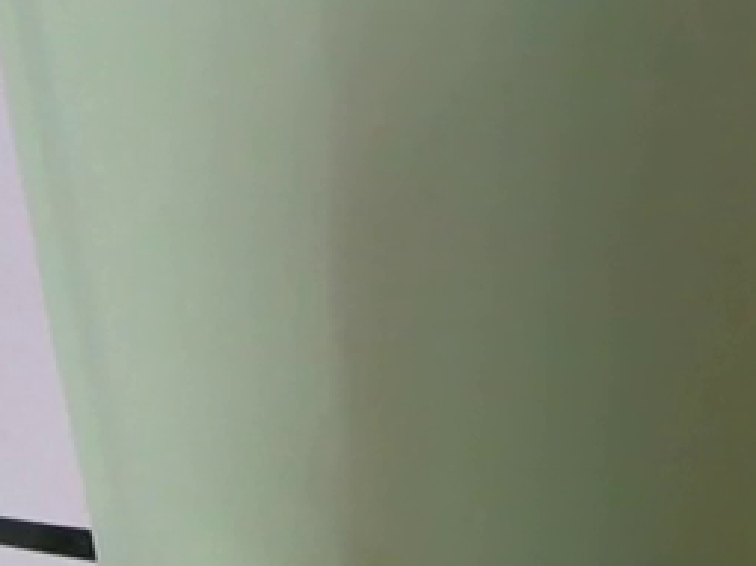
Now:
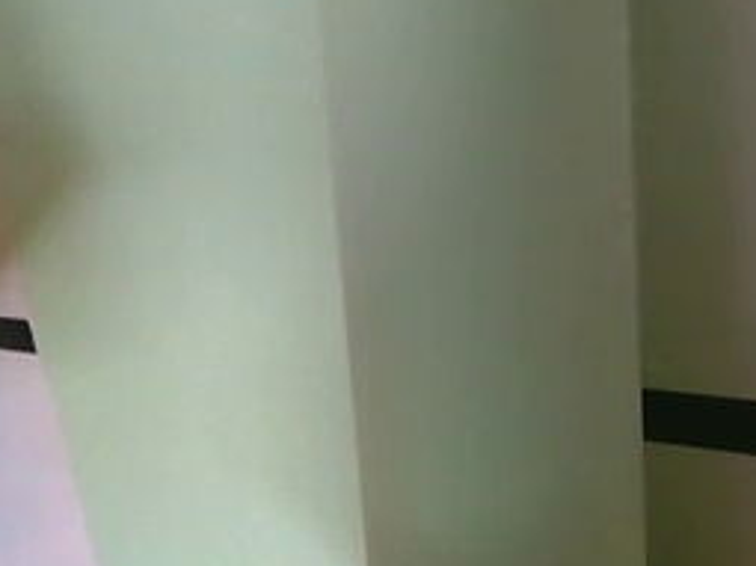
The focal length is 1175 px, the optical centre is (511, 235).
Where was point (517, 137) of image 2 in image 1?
[398, 422]
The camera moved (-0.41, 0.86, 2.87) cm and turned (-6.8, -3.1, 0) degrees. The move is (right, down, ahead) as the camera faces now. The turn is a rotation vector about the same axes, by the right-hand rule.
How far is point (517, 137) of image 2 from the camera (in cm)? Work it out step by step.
Same point in image 1: (398, 422)
Lens distortion: small
Without the rotation = (398, 422) rotated by (6.8, 3.1, 0) degrees = (463, 281)
Shift in y = 281 - 137 = 144 px
Pixels from centre = 281 - 235 = 46 px
Depth = (focal length * move down - pixels from centre * move ahead) / shift = (1175 * 0.86 - 46 * 2.87) / 144 = (1010.5 - 132.02) / 144 = 878.48 / 144 = 6.1 cm
